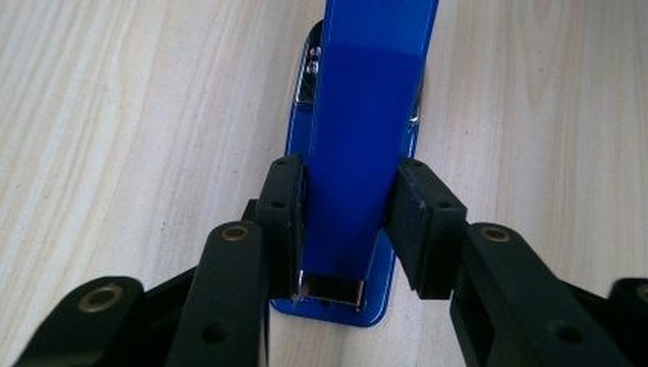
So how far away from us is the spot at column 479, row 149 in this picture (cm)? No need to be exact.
The depth is 15 centimetres.
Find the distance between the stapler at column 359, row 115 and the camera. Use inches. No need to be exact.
It's 3 inches away.
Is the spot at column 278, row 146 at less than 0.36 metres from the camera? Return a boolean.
True
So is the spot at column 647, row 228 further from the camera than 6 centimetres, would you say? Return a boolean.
True
